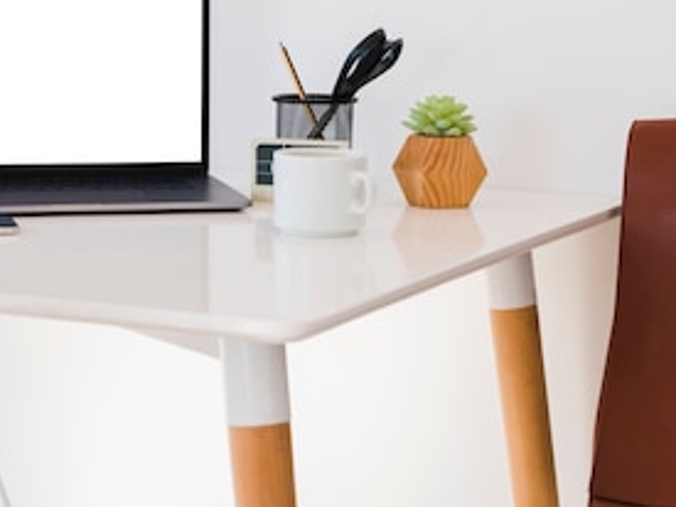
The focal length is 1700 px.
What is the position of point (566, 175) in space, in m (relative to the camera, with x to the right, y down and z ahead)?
(0.23, -0.08, 1.75)

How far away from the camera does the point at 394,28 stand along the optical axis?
1.82 metres

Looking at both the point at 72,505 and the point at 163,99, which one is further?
the point at 72,505

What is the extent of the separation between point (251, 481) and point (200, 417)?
35.5 inches

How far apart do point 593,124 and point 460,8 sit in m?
0.19

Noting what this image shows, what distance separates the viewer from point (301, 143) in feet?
5.08

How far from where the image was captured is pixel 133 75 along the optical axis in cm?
167

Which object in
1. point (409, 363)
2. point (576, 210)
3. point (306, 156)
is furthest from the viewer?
point (409, 363)

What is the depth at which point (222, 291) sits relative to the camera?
109cm

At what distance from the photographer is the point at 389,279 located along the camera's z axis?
115 centimetres

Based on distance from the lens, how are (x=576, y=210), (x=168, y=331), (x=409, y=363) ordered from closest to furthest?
1. (x=168, y=331)
2. (x=576, y=210)
3. (x=409, y=363)

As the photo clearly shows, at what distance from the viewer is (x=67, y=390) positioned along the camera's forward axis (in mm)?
2077

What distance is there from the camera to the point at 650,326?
155 centimetres

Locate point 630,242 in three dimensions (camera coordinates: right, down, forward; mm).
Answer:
(269, -11, 1582)

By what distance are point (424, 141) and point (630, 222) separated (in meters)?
0.21

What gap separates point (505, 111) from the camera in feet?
5.81

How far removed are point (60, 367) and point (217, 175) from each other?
413 mm

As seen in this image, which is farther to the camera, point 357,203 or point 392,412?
point 392,412

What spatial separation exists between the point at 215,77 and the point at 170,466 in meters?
0.47

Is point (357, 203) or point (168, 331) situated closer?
point (168, 331)

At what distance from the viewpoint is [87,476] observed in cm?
208

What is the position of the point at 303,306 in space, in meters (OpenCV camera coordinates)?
(-0.02, 0.03, 1.03)

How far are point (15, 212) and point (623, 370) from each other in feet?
1.85
